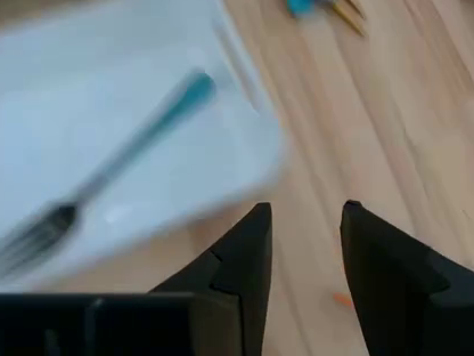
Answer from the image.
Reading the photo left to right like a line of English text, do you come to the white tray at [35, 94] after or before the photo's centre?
before

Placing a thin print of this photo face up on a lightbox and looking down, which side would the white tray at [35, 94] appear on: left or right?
left

